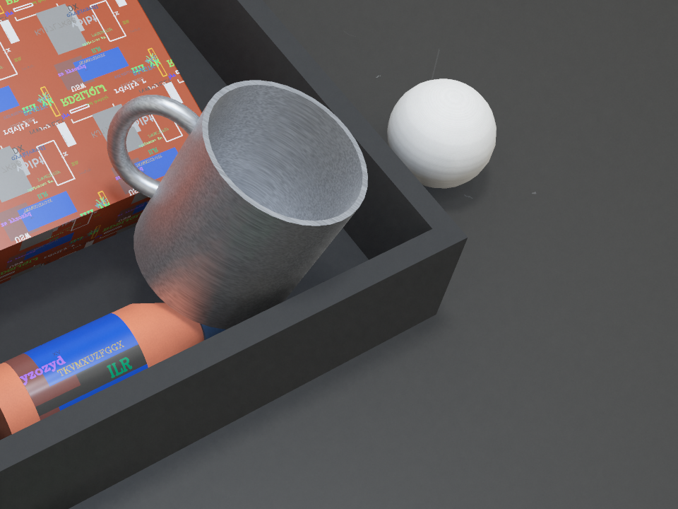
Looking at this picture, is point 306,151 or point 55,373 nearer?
point 55,373

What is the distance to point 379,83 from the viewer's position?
0.851 m

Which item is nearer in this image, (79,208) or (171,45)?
(79,208)

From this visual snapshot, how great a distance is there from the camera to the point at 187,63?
828 millimetres

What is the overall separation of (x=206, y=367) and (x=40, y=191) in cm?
13.8

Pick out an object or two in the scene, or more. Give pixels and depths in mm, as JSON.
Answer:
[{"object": "ball", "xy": [442, 132], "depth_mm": 753}, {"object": "mug", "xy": [217, 225], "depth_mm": 612}]

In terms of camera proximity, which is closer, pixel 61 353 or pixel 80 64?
pixel 61 353

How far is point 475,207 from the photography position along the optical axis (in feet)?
2.627

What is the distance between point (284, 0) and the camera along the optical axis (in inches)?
34.74

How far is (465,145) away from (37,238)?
0.254m

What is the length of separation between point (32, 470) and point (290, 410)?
15.9 cm

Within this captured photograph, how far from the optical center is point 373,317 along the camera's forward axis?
0.692 meters

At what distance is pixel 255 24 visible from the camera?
0.759 metres

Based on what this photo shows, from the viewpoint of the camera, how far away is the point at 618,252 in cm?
79.9

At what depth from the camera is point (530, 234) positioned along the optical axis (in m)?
0.795

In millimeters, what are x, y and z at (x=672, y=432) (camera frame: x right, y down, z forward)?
(189, 100, 726)

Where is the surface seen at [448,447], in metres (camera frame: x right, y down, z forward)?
(0.059, 0.104, 0.696)

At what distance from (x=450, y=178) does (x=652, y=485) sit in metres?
0.212
